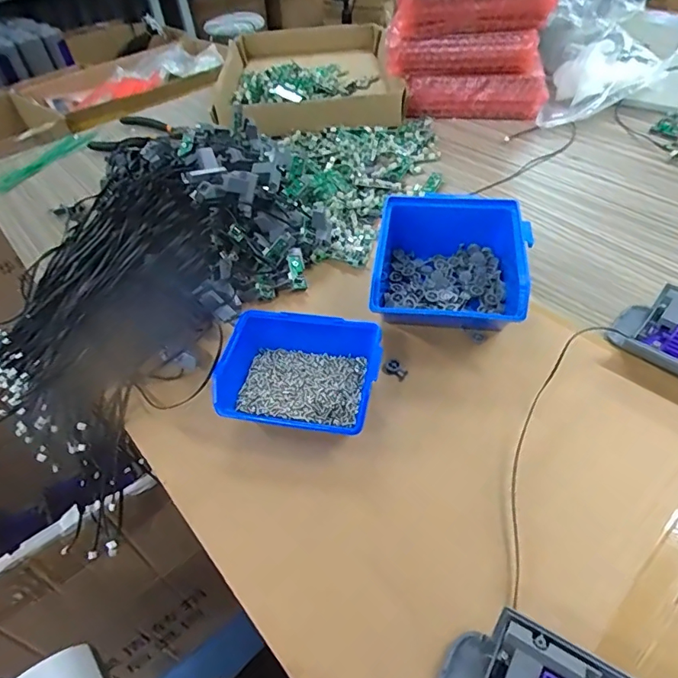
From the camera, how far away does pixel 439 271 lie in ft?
1.47

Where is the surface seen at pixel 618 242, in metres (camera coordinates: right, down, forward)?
(0.285, -0.098, 0.488)

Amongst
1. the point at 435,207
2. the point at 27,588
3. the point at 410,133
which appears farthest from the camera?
the point at 410,133

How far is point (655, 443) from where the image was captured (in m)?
0.32

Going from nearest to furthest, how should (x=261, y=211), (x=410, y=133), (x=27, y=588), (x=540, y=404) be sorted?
(x=540, y=404), (x=261, y=211), (x=27, y=588), (x=410, y=133)

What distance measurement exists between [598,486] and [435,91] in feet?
1.96

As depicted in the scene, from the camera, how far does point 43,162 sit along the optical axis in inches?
26.22

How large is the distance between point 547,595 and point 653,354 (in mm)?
197

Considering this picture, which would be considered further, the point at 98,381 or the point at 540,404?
the point at 98,381

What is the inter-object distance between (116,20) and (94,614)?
2254 millimetres

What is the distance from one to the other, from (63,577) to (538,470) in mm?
556

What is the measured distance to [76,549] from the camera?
568 millimetres

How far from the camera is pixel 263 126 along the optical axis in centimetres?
67.3

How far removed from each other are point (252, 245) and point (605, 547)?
0.38 m

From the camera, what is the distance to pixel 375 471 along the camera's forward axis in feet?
1.07

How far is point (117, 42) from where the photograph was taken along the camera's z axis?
1.87 metres

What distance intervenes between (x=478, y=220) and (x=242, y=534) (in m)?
0.32

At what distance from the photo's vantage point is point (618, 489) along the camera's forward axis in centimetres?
30.1

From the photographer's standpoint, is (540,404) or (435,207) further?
(435,207)

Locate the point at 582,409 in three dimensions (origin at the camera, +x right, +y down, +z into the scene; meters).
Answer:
(0.171, 0.050, 0.336)

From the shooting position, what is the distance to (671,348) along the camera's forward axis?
36.5 centimetres

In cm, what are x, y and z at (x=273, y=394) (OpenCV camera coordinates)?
(-4.8, 4.1, 35.4)

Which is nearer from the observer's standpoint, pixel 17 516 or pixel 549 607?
pixel 549 607
